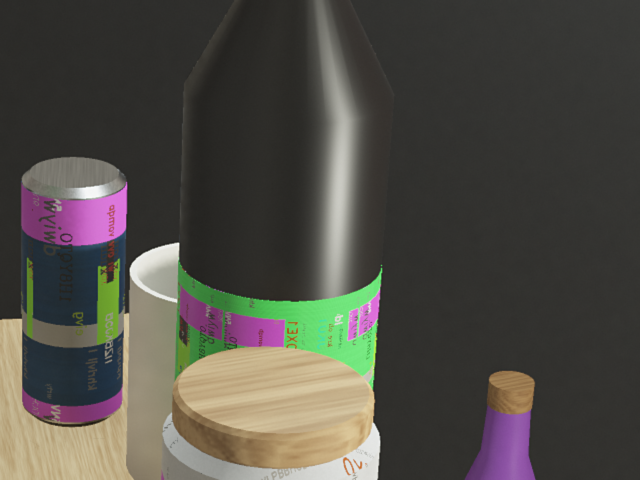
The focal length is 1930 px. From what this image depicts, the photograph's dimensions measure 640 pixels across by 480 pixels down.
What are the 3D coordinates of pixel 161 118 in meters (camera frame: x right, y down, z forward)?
(-0.134, -0.103, 1.635)

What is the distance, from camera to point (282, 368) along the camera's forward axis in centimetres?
76.3

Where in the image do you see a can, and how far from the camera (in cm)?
(73, 290), 97.8 cm

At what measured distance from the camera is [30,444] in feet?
3.258

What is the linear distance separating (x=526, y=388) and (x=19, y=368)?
14.16 inches

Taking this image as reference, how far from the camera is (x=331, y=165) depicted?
0.779 metres

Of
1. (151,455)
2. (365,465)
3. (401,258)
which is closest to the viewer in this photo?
(365,465)

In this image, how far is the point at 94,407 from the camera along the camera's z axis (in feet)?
3.307

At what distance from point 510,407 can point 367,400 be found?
537 millimetres

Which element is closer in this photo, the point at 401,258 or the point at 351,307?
the point at 351,307

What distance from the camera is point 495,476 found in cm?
128.2

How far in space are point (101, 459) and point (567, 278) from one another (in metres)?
0.634

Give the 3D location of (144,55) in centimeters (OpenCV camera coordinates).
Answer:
(-14.7, -15.5, 162.2)

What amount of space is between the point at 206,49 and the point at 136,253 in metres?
0.905

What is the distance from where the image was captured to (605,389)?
155.1cm

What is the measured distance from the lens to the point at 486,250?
5.094ft

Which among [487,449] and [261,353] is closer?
[261,353]

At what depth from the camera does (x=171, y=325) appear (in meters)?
0.916
